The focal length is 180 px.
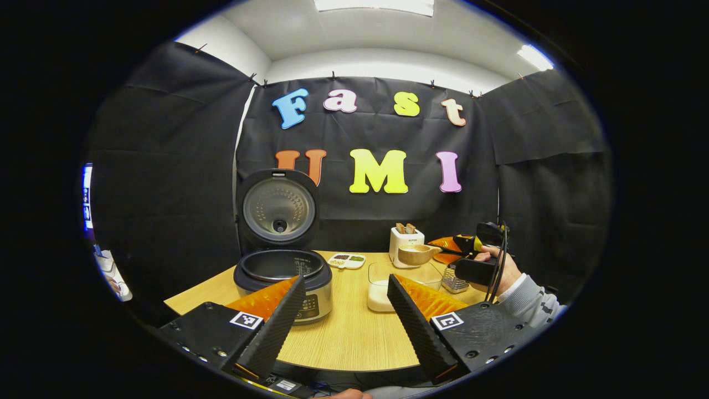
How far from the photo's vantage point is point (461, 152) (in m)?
0.95

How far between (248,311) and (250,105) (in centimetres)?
138.4

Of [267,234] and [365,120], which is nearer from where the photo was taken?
[267,234]

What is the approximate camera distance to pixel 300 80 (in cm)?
97.7

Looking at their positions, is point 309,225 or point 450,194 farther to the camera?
point 450,194

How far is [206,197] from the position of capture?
75.2cm

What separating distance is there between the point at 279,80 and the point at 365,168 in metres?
1.09

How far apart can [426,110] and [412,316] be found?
1.28m

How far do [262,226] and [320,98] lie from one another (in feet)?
3.37

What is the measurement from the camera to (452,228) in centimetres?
93.5

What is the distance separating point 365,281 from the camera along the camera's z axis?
555 millimetres

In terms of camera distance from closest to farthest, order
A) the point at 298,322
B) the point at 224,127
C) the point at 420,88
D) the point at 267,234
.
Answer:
1. the point at 298,322
2. the point at 267,234
3. the point at 224,127
4. the point at 420,88

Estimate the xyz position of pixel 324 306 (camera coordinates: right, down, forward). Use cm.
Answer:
(-6.1, 24.6, 30.1)

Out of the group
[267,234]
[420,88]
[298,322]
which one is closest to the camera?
[298,322]

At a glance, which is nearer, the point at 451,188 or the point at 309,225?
the point at 309,225

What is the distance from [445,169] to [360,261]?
781 millimetres

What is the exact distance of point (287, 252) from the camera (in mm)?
446

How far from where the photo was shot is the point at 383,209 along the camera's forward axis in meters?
1.01

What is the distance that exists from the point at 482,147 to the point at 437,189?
488 millimetres

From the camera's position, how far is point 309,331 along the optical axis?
275 millimetres

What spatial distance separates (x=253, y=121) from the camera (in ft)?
3.09

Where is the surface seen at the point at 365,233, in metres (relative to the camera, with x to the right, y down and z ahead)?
(0.064, 0.206, 1.004)

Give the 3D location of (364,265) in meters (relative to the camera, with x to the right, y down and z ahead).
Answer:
(0.045, 0.312, 0.711)
